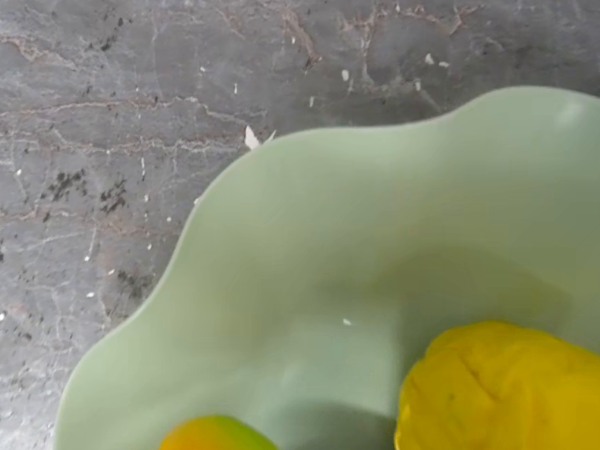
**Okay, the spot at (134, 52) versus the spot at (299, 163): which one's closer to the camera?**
The spot at (299, 163)

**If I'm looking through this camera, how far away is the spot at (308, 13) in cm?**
18.7 centimetres

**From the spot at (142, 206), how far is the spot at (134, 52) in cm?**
5.6 centimetres

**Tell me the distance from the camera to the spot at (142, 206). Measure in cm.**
17.6 centimetres

